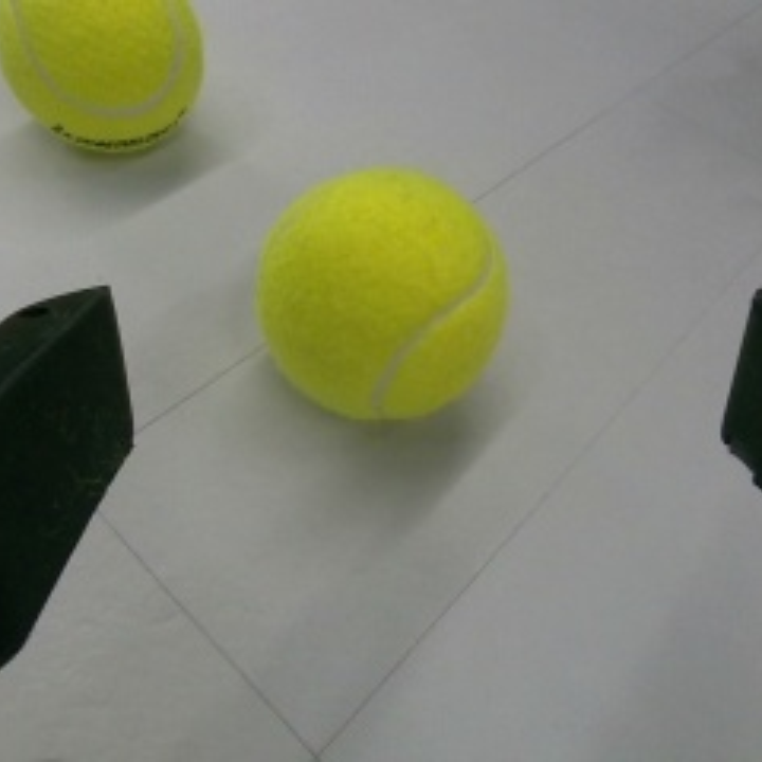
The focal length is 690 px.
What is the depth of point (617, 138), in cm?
30.8
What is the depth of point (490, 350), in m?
0.176
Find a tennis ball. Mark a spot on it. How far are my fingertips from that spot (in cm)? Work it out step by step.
Where the fingertips would meet: at (414, 351), depth: about 10.8 cm
Tennis ball: at (382, 268), depth: about 15.4 cm
Forward = object depth - fingertip depth = 15.4 - 10.8 = 4.6 cm
Right of the fingertips: about -0.5 cm
Down from the fingertips: about -2.1 cm
Straight-line distance = sqrt(forward^2 + right^2 + down^2) = sqrt(4.6^2 + (-0.5)^2 + (-2.1)^2) = 5.1 cm
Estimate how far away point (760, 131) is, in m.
0.329
